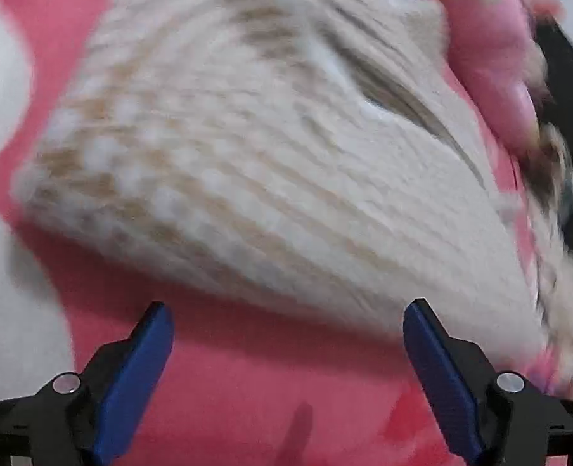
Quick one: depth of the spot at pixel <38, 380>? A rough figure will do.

Roughly 4 in

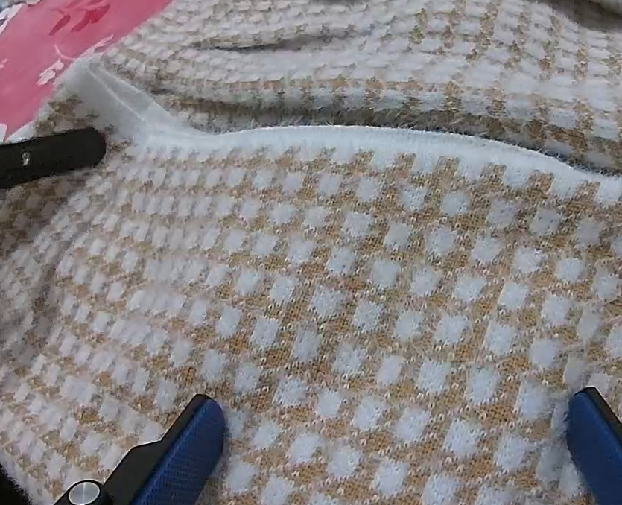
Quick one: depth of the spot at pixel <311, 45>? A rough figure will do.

Roughly 8 in

